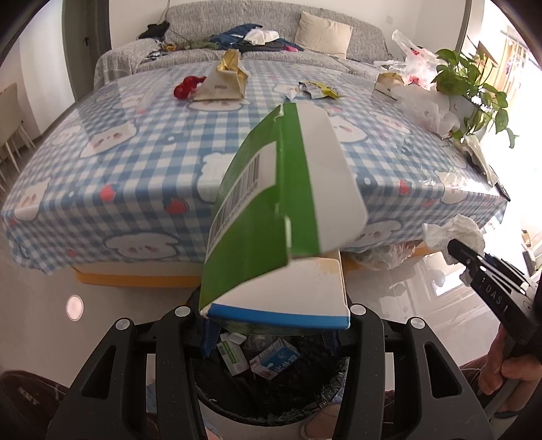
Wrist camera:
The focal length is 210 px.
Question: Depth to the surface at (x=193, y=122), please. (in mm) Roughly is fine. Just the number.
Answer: 248

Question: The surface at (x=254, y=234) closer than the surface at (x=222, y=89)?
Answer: yes

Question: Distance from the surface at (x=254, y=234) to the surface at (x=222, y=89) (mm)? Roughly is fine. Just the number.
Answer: 307

